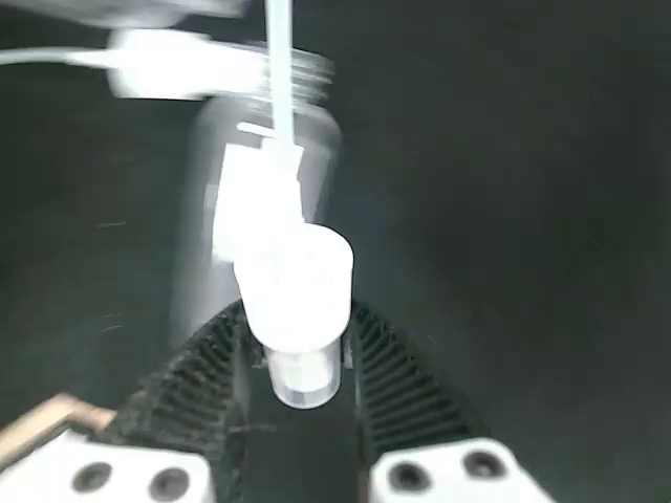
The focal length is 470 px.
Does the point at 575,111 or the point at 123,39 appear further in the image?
the point at 575,111

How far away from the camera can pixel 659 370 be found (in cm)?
24.3

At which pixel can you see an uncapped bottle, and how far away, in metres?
(253, 178), 0.194 metres

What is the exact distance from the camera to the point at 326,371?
0.122m

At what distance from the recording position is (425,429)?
0.088 m

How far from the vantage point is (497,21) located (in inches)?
7.64

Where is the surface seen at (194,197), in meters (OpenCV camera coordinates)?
(-0.054, -0.020, 0.192)

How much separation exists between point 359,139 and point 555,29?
3.68 inches

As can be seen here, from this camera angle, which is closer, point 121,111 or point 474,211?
point 121,111

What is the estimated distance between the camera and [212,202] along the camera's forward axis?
0.634 feet

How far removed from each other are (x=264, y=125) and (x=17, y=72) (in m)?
0.091

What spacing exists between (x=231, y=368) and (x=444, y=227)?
0.442 feet

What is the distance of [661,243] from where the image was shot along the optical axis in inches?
8.98

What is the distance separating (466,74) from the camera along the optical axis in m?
0.197

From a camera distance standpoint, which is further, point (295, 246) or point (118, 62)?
point (118, 62)

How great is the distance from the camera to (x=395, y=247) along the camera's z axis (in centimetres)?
21.0

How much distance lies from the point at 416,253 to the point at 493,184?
4.5cm

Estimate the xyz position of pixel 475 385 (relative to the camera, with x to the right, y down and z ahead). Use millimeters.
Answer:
(71, 67, 231)
